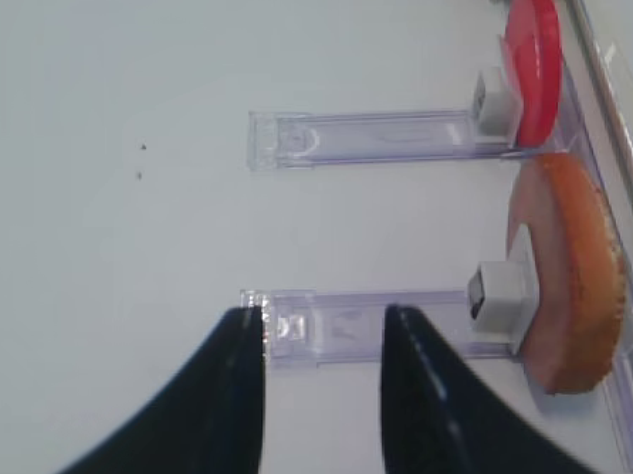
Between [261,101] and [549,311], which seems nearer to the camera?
[549,311]

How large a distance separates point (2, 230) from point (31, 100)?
94 mm

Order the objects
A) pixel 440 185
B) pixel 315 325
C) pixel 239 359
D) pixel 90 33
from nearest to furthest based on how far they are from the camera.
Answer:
pixel 239 359 < pixel 315 325 < pixel 440 185 < pixel 90 33

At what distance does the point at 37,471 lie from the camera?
306 mm

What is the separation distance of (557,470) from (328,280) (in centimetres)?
27.4

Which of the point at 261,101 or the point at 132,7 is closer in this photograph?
the point at 261,101

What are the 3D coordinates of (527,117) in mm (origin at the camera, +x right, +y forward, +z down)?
(105, 344, -60)

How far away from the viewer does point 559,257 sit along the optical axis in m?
0.25

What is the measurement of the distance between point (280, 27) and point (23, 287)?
0.22 metres

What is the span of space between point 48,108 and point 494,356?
0.953ft

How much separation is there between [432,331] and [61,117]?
35.8 centimetres

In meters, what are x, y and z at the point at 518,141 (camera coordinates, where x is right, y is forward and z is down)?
(0.106, 0.361, -0.050)

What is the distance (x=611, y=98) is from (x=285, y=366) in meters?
0.23

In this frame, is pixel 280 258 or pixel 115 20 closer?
pixel 280 258

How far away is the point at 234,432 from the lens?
0.09 metres

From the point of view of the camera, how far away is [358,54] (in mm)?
427

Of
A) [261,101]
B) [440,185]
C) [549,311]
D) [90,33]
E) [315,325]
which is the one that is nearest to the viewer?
[549,311]

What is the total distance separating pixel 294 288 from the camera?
0.35 metres

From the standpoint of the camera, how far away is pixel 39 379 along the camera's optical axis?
327 millimetres

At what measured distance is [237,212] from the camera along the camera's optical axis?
37.0 centimetres

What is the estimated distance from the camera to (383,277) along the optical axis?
346 mm

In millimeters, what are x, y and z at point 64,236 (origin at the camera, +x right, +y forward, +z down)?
(-132, 367, -1)

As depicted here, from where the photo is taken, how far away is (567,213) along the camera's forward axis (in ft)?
0.82
